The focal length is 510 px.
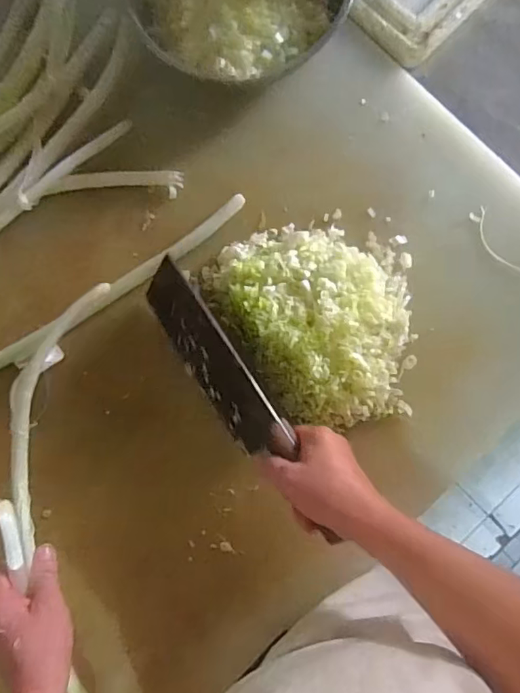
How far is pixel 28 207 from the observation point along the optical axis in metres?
0.543

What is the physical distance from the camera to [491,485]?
49.92 inches

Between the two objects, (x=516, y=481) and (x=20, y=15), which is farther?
(x=516, y=481)

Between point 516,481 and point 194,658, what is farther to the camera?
point 516,481

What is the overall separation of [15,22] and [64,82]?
2.95 inches

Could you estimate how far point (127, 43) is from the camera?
0.561m

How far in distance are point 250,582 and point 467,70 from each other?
24.38 inches

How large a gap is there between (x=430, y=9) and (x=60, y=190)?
453mm

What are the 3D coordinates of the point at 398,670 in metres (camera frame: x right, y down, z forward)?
(0.090, 0.209, 0.321)

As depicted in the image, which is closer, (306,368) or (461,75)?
(306,368)

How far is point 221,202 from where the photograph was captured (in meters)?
0.577

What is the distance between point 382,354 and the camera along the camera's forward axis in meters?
0.525

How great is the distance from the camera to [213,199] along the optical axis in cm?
57.6

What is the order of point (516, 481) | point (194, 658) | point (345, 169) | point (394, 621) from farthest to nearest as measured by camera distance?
point (516, 481) → point (345, 169) → point (194, 658) → point (394, 621)

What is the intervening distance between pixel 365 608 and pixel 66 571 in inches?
12.34

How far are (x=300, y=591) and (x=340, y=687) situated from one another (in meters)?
0.224

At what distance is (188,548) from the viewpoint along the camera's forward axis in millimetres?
539

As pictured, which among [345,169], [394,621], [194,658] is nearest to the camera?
[394,621]

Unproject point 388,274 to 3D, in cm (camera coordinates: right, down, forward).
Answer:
(13.9, -7.7, 54.4)

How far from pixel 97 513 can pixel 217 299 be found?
26.3cm

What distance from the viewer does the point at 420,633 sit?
418 millimetres

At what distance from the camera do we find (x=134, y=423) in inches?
22.11

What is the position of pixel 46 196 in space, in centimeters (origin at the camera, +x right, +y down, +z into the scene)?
(-22.3, -15.7, 55.0)
